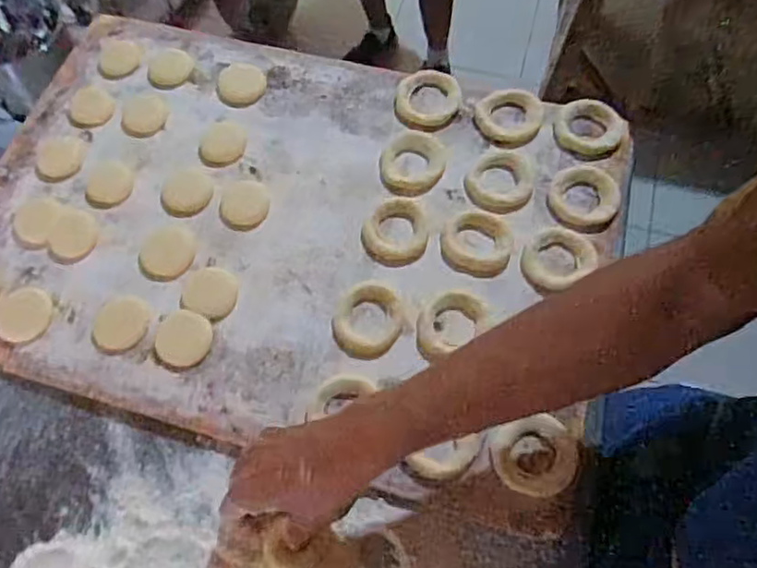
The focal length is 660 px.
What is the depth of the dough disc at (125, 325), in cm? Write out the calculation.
Edges: (92, 325), (149, 325)
Real size: about 5.0 cm
Apparent size = 149 - 92 = 57 px
Distance = focal length * real size / apparent size = 660 * 5.0 / 57 = 57.9 cm
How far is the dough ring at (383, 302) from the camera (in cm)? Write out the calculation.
Edges: (368, 281), (368, 360)
Real size: about 6.8 cm
Apparent size = 360 - 281 = 79 px
Distance = focal length * real size / apparent size = 660 * 6.8 / 79 = 56.8 cm
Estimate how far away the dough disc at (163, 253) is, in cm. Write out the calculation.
Edges: (138, 254), (196, 253)
Real size: about 5.3 cm
Apparent size = sqrt((196 - 138)^2 + (254 - 253)^2) = 58 px
Distance = focal length * real size / apparent size = 660 * 5.3 / 58 = 60.3 cm
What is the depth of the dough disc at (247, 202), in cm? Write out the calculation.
Edges: (218, 206), (270, 205)
Real size: about 4.9 cm
Apparent size = sqrt((270 - 218)^2 + (206 - 205)^2) = 52 px
Distance = focal length * real size / apparent size = 660 * 4.9 / 52 = 62.2 cm
